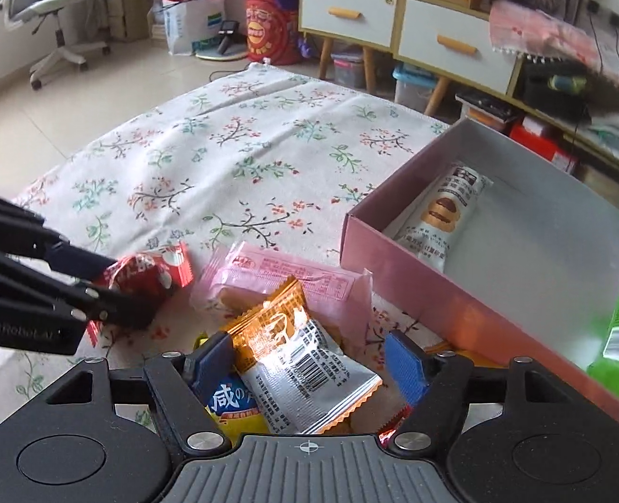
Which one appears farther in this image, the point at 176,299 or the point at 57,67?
the point at 57,67

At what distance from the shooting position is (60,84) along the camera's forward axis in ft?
4.539

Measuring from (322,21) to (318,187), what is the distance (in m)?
1.079

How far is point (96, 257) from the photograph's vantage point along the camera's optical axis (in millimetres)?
186

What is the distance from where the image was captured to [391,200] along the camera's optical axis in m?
0.225

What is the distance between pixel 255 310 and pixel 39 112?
1.703 meters

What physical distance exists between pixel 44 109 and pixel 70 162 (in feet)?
4.639

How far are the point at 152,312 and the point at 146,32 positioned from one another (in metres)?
2.380

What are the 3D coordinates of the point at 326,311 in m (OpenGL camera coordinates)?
(0.008, -0.029, -0.172)

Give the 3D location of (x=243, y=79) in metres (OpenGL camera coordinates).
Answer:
(-0.088, 0.230, -0.429)

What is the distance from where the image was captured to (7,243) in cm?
14.3

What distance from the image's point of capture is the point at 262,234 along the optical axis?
245 mm

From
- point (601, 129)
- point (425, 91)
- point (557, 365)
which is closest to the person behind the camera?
point (557, 365)

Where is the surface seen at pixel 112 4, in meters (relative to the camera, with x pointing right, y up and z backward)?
(-1.333, 1.664, -1.674)

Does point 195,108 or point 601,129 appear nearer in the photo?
point 195,108

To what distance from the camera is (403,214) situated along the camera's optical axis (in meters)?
0.241

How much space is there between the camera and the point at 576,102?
69.9 centimetres

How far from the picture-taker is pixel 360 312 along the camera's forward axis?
18.2cm

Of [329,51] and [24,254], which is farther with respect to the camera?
[329,51]

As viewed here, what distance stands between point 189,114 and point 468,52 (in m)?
0.859

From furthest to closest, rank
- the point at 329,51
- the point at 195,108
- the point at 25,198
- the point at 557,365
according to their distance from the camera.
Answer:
1. the point at 329,51
2. the point at 195,108
3. the point at 25,198
4. the point at 557,365

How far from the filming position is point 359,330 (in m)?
0.182

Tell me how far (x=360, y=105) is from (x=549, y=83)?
73.2cm
